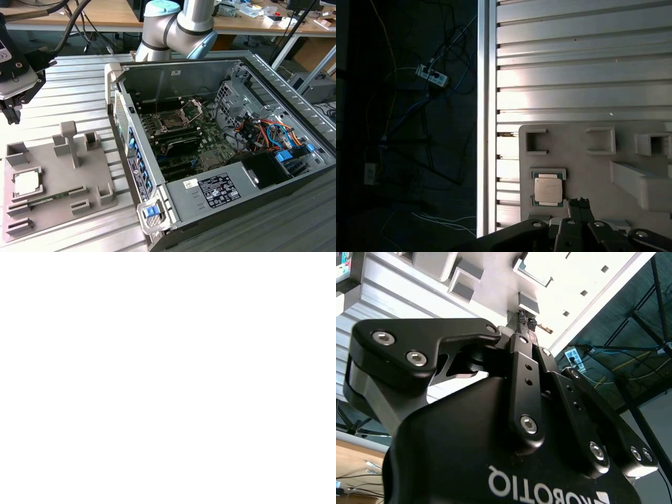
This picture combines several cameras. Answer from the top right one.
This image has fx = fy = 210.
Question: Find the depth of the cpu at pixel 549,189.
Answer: 0.316 m

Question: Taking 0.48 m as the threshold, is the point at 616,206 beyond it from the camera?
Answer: nope

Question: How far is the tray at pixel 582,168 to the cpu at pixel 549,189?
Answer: 0.062 m

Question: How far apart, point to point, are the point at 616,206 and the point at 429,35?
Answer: 1.483 m

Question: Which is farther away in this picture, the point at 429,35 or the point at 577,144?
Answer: the point at 429,35

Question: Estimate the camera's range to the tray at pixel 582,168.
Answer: 0.319 m

